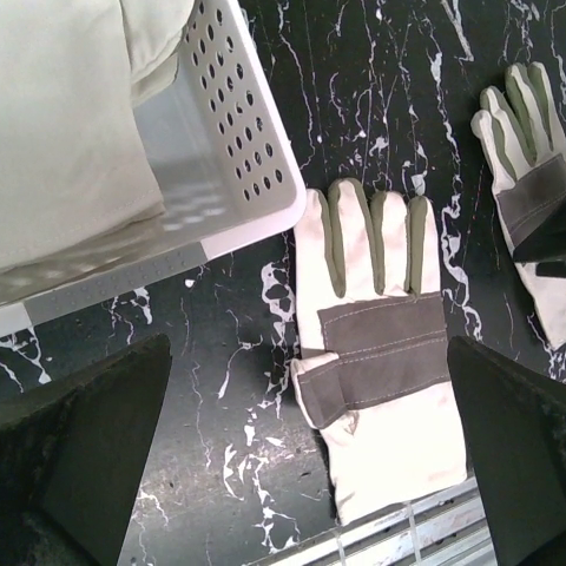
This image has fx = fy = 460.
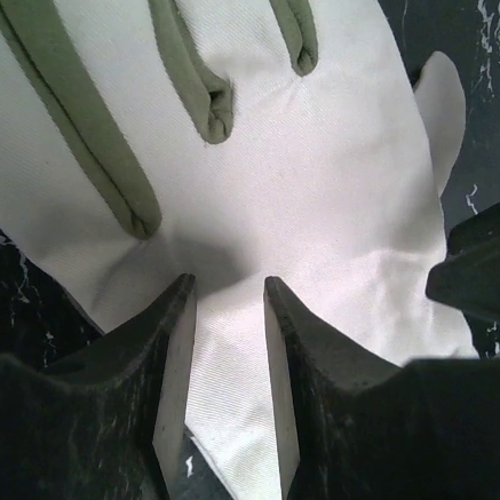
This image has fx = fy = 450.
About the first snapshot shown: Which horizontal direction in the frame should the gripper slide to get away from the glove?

Left

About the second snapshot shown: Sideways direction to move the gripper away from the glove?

Right

